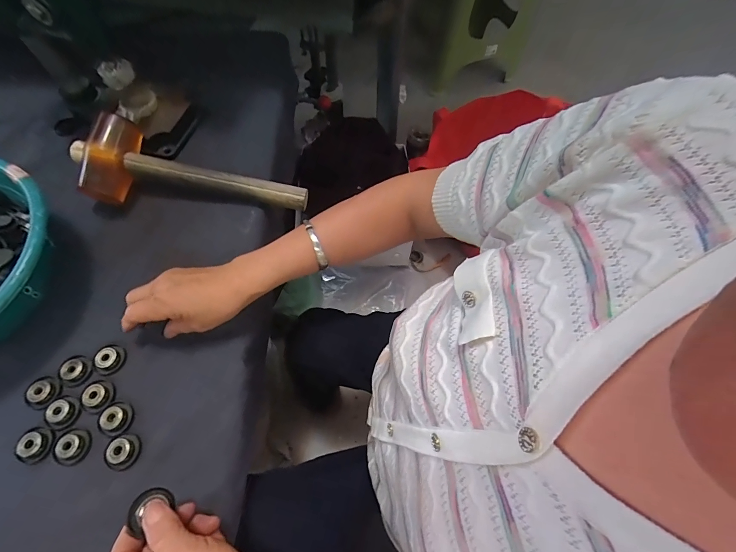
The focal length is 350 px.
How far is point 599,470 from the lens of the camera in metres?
0.157

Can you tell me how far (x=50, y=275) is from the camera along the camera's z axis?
0.447 metres

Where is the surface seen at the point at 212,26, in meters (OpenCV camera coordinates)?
(-0.321, -0.513, 0.722)

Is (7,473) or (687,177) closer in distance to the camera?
(687,177)

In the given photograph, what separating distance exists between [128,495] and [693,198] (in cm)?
47.9

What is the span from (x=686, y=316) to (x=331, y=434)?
777 millimetres

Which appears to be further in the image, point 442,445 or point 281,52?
point 281,52

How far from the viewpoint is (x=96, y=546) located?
0.309 meters

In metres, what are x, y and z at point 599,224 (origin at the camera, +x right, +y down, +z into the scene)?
(0.128, -0.029, 0.194)

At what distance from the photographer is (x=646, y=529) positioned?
5.65 inches

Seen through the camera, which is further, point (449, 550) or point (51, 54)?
point (51, 54)

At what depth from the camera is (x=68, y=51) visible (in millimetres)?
459

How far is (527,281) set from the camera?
0.721 feet

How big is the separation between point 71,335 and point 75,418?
110 mm

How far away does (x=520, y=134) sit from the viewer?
0.874 feet

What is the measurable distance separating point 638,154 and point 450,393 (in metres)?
0.179

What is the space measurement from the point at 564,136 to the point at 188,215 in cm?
44.5

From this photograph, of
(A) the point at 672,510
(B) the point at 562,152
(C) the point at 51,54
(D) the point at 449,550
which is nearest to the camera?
(A) the point at 672,510

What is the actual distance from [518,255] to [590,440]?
0.374 ft

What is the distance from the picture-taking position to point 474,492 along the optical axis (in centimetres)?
22.3

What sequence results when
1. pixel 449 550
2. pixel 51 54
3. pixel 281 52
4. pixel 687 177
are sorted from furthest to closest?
pixel 281 52 > pixel 51 54 > pixel 449 550 > pixel 687 177

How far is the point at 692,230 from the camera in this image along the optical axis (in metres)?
0.163

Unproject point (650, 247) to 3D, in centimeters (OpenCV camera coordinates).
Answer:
(13.8, -1.4, 17.1)
